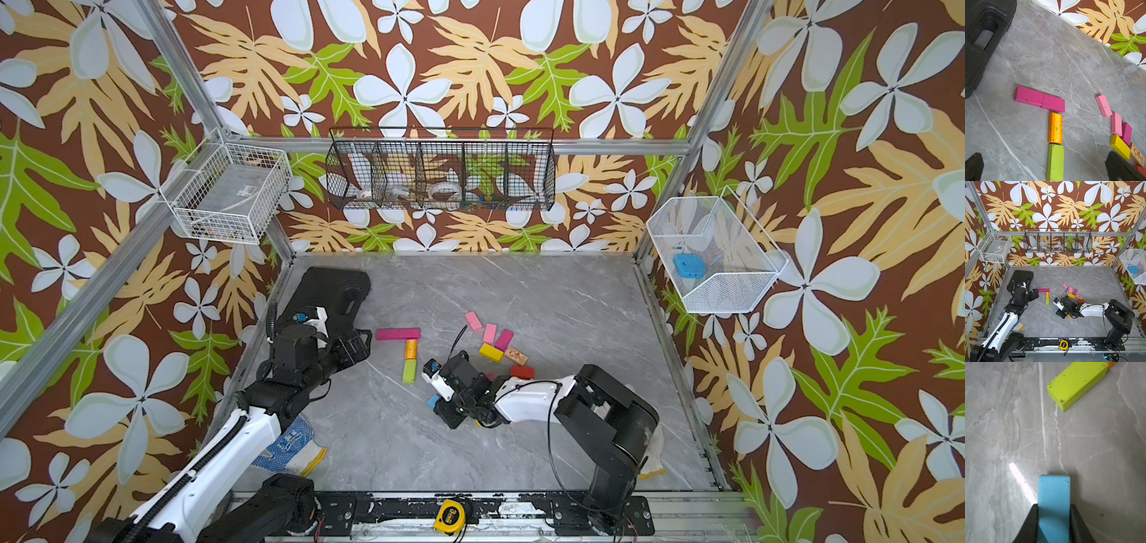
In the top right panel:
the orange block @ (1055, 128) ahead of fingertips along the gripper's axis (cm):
14.4
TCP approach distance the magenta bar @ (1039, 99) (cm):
17.5
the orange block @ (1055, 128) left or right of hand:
right
